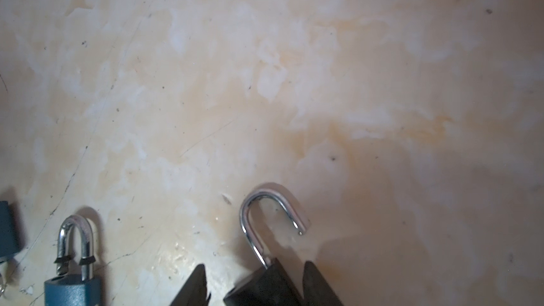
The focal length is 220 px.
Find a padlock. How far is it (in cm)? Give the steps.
Pixel: (72, 292)
Opposite edges: (44, 282), (100, 282)
Size in pixels = 100 - 44 = 56 px
True size ~ 3.5 cm
Depth = focal length * true size / size in pixels = 220 * 3.5 / 56 = 13.8 cm
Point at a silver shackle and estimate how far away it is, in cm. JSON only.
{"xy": [274, 191], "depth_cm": 10.8}
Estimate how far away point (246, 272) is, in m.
0.11
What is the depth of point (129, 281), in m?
0.13
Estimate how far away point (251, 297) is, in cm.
9.6
